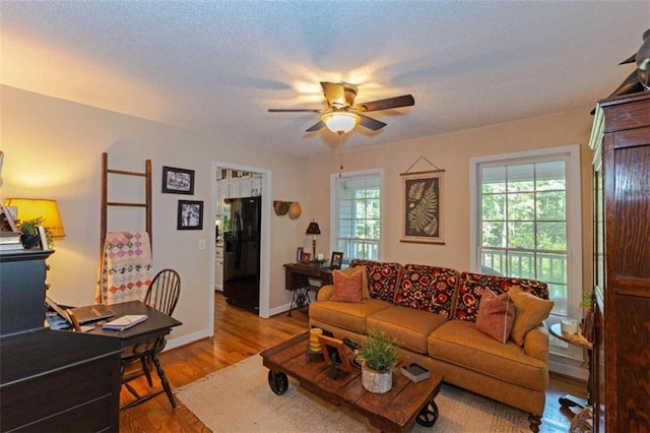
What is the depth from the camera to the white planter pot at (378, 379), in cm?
191.5
